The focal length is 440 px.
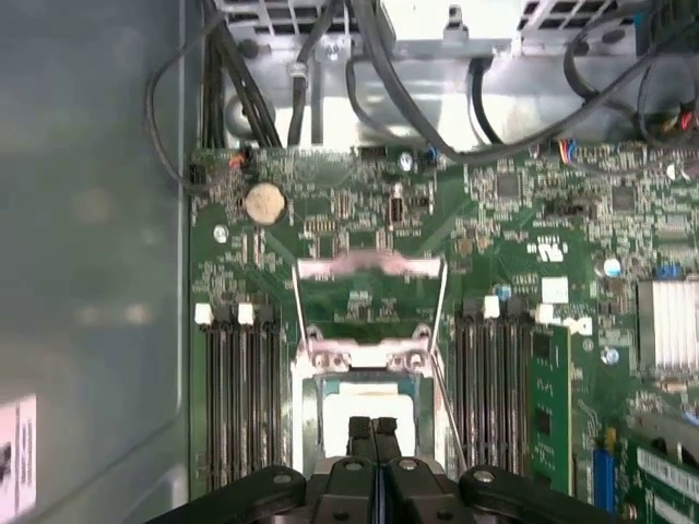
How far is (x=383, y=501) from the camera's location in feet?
0.372

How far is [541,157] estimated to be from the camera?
219mm

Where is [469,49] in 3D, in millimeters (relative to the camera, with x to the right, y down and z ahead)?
(42, -74, 147)

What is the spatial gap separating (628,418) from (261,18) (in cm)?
27.1

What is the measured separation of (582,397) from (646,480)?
43 millimetres

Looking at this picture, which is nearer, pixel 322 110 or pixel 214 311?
pixel 214 311

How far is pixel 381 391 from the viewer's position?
210 millimetres

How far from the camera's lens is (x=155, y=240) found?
19.1 cm

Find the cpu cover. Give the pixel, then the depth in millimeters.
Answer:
(371, 266), 219 millimeters

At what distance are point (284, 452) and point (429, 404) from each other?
0.250 feet

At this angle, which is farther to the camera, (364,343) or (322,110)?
(322,110)

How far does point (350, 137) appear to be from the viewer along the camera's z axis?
0.236 meters

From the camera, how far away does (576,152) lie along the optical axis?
21.9cm

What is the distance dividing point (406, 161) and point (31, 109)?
156mm

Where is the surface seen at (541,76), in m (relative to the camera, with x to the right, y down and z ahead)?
(0.106, -0.104, 0.235)

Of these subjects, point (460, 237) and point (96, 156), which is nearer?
point (96, 156)

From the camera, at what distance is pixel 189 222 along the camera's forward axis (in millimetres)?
223

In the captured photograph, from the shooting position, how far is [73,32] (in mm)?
133
